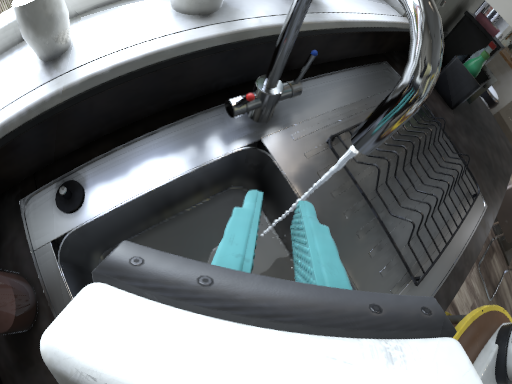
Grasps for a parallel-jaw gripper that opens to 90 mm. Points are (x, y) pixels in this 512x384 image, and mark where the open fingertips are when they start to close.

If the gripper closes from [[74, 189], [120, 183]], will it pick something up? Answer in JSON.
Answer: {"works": false, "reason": "finger_hits_object"}

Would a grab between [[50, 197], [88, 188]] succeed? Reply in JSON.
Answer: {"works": true}

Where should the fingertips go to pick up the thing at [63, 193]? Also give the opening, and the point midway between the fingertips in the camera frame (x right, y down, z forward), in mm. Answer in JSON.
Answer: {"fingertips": [[56, 215], [83, 177]], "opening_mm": 72, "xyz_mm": [-277, 6, 314]}

